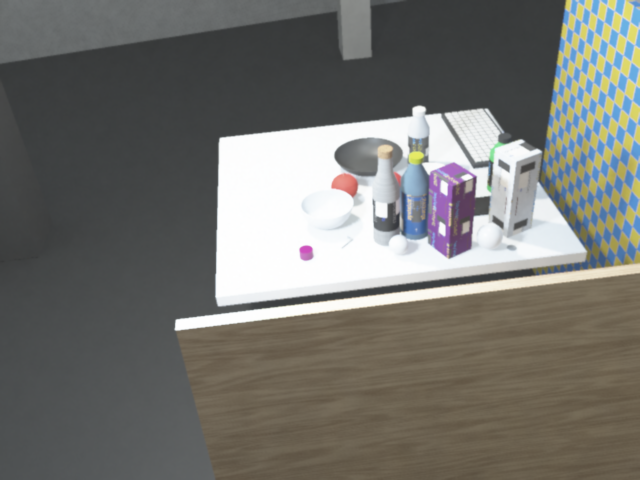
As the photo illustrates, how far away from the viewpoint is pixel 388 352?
104.9 cm

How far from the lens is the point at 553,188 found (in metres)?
2.127

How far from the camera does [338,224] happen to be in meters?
1.571

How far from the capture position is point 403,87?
3664mm

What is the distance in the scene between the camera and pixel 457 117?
1.970m

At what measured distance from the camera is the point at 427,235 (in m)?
1.552

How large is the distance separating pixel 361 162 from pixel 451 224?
18.39 inches

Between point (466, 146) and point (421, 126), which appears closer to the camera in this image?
point (421, 126)

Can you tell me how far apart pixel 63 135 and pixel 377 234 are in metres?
2.474

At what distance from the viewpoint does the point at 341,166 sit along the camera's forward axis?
1746 mm

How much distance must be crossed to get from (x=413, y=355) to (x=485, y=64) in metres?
3.104

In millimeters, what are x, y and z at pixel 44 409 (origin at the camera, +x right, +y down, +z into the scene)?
(-815, 502, 2035)

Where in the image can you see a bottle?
(419, 134)

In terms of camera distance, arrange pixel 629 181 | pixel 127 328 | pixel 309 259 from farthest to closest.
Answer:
pixel 127 328 > pixel 629 181 > pixel 309 259

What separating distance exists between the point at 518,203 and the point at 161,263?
1.498m

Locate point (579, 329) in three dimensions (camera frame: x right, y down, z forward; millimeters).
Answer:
(401, 138, 1064)

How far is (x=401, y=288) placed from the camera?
2.362 meters

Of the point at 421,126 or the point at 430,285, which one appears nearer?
the point at 421,126

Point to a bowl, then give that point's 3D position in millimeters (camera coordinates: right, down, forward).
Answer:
[364, 155], at (120, -227, 1852)
